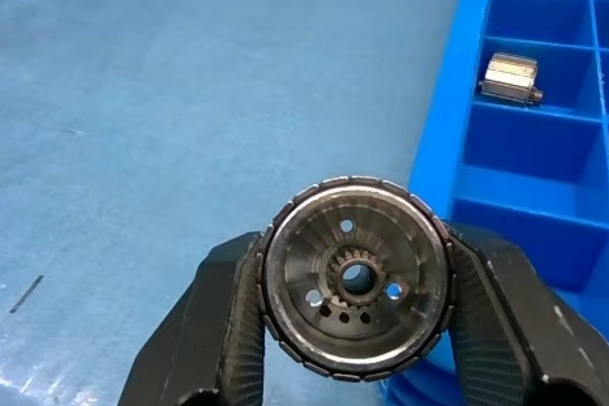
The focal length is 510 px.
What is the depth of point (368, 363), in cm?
8.7
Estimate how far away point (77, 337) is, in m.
0.19
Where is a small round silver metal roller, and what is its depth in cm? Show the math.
Pixel: (391, 270)
Endpoints: (356, 178), (356, 380)
Size in the image = 380 - 178 = 202 px
Real size: about 3.5 cm
Depth = focal length * real size / size in the image = 510 * 3.5 / 202 = 8.8 cm
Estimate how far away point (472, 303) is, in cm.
7.8
